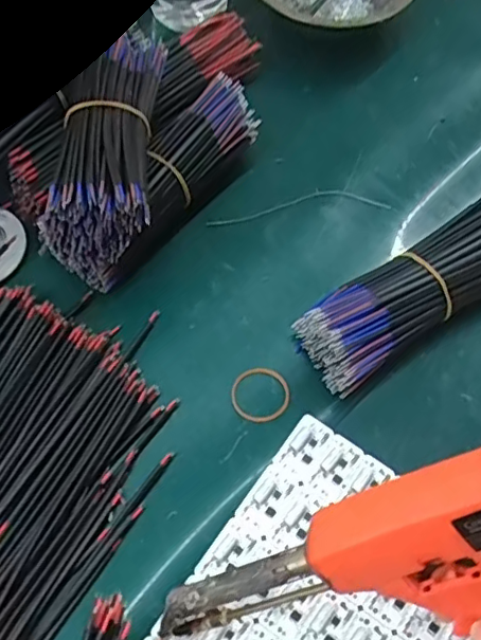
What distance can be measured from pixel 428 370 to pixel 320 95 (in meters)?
0.215

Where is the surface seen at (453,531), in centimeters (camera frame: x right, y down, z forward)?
(7.3, 7.3, 20.7)

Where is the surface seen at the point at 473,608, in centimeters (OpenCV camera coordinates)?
(8.8, 11.0, 22.6)

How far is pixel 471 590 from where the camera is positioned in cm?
22.3

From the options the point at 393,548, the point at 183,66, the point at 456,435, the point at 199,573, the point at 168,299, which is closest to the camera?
the point at 393,548

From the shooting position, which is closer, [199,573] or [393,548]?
[393,548]

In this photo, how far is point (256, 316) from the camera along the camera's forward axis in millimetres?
380

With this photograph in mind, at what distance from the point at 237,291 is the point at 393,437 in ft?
0.422

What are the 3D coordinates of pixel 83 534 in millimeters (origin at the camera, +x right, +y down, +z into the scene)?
(-82, 112, 319)

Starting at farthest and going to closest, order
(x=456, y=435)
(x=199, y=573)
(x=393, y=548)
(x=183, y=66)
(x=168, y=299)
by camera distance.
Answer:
1. (x=183, y=66)
2. (x=168, y=299)
3. (x=456, y=435)
4. (x=199, y=573)
5. (x=393, y=548)

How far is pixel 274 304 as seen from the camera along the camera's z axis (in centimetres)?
38.3

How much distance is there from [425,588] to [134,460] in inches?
6.70

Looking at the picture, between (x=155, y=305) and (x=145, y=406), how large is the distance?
0.220 feet

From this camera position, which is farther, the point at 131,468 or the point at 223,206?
the point at 223,206

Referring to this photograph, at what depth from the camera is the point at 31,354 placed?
35.3 centimetres

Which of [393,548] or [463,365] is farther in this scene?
[463,365]

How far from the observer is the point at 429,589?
0.230 metres

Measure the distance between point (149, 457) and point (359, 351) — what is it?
0.128m

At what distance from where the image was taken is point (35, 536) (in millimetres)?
315

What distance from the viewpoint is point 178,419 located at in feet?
1.147

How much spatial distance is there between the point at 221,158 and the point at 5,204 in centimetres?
14.1

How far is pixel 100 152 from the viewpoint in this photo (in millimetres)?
334

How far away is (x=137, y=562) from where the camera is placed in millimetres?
314
